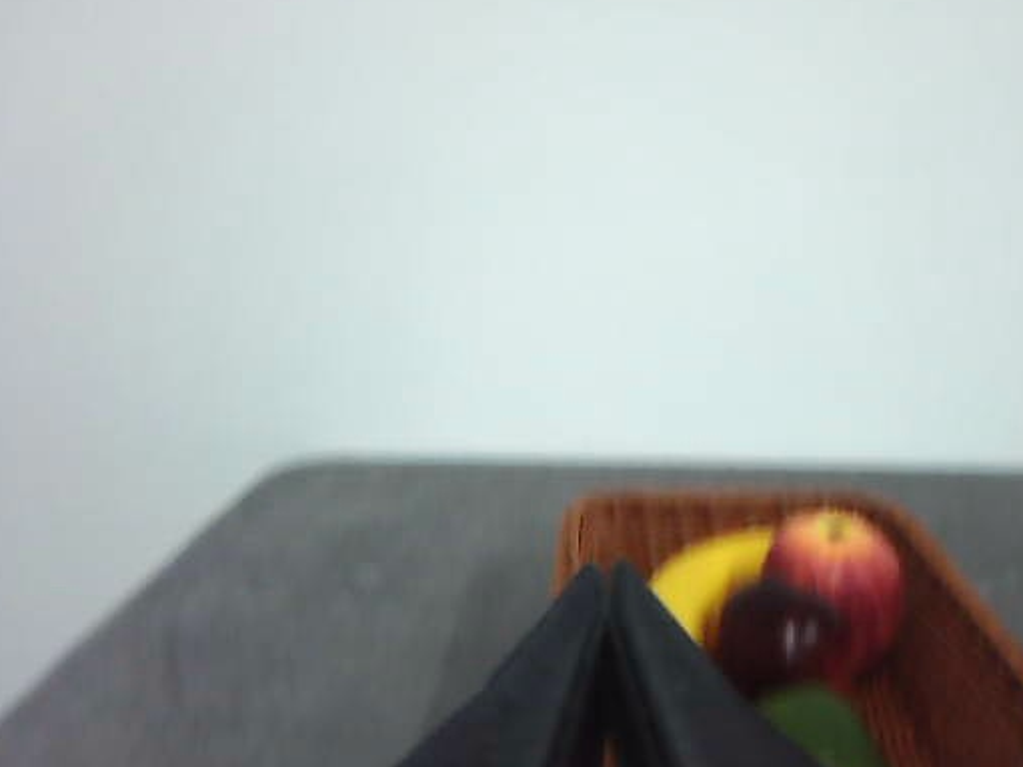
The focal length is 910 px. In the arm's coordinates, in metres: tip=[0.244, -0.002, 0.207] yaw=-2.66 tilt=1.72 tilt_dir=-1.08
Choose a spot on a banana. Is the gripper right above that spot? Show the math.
Banana: pixel (709, 579)
Spot straight below the gripper: below the image
Error right in the image ~ 0.043 m
Error up in the image ~ 0.277 m
Image right, in the arm's axes = (cos(yaw), sin(yaw)) = (cos(-2.66), sin(-2.66)) = (-0.886, -0.463)
Image up, in the arm's axes = (-sin(yaw), cos(yaw)) = (0.463, -0.886)
Move = error right * image right + error up * image up = 0.043 * (-0.886, -0.463) + 0.277 * (0.463, -0.886) = (0.090, -0.265) m
Goal = tip + move = (0.244, -0.002) + (0.090, -0.265) = (0.334, -0.267) m
Distance to move = sqrt(0.090**2 + (-0.265)**2) = 0.280 m
Lined up (within 0.02 m)? 0.280 >= 0.02, so no
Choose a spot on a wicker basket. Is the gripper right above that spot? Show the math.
Wicker basket: pixel (995, 691)
Spot straight below the gripper: below the image
Error right in the image ~ 0.147 m
Error up in the image ~ 0.205 m
Image right, in the arm's axes = (cos(yaw), sin(yaw)) = (cos(-2.66), sin(-2.66)) = (-0.886, -0.463)
Image up, in the arm's axes = (-sin(yaw), cos(yaw)) = (0.463, -0.886)
Move = error right * image right + error up * image up = 0.147 * (-0.886, -0.463) + 0.205 * (0.463, -0.886) = (-0.035, -0.250) m
Goal = tip + move = (0.244, -0.002) + (-0.035, -0.250) = (0.209, -0.252) m
Distance to move = sqrt((-0.035)**2 + (-0.250)**2) = 0.252 m
Lined up (within 0.02 m)? 0.252 >= 0.02, so no
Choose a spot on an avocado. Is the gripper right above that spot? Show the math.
Avocado: pixel (835, 741)
Spot straight below the gripper: below the image
Error right in the image ~ 0.070 m
Error up in the image ~ 0.149 m
Image right, in the arm's axes = (cos(yaw), sin(yaw)) = (cos(-2.66), sin(-2.66)) = (-0.886, -0.463)
Image up, in the arm's axes = (-sin(yaw), cos(yaw)) = (0.463, -0.886)
Move = error right * image right + error up * image up = 0.070 * (-0.886, -0.463) + 0.149 * (0.463, -0.886) = (0.007, -0.164) m
Goal = tip + move = (0.244, -0.002) + (0.007, -0.164) = (0.251, -0.166) m
Distance to move = sqrt(0.007**2 + (-0.164)**2) = 0.164 m
Lined up (within 0.02 m)? 0.164 >= 0.02, so no
